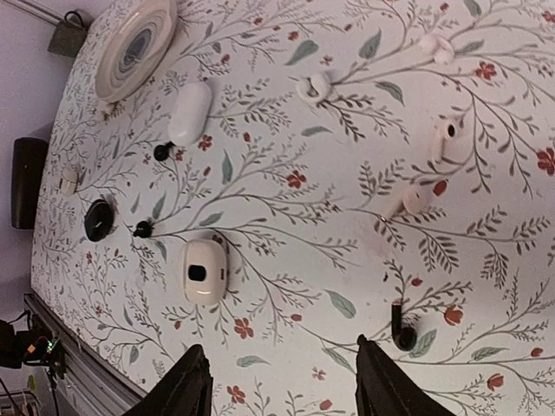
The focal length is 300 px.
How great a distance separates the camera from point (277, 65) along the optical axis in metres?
0.24

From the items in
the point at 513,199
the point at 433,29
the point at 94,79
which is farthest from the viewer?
the point at 94,79

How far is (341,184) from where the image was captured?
19.9 cm

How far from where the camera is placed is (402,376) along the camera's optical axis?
67 mm

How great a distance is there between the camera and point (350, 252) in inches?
7.44

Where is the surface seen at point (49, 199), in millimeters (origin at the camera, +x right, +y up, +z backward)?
(-472, 13, -483)

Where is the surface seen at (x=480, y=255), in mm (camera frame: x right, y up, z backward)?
(121, -29, -148)

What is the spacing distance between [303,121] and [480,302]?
0.18 meters

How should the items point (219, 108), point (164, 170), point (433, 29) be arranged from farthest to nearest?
point (164, 170)
point (219, 108)
point (433, 29)

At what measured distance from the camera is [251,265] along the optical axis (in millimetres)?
224

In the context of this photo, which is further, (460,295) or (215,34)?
(215,34)

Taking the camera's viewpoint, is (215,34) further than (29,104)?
No

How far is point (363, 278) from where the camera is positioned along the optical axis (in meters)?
0.18

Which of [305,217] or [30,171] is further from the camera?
[30,171]

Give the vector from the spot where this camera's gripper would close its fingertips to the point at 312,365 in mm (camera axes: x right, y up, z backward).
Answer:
(22, -60, -95)

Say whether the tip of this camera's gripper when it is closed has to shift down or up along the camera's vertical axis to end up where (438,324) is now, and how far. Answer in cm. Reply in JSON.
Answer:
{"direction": "down", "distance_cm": 2.0}

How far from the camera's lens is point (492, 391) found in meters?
0.13

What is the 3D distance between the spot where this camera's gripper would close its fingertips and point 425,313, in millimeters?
111

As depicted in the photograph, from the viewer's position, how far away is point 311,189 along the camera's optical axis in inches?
8.24

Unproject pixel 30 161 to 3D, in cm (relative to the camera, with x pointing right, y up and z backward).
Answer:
(-57.1, 10.3, -50.9)

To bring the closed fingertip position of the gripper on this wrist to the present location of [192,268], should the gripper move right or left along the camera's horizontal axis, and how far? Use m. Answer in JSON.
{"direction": "left", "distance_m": 0.069}

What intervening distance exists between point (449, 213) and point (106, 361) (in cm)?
42.4

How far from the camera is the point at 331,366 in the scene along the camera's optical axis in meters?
0.18

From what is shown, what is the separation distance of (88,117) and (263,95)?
0.38 meters

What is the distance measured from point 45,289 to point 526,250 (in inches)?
27.92

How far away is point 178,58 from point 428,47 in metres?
0.28

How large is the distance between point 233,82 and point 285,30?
7.1 cm
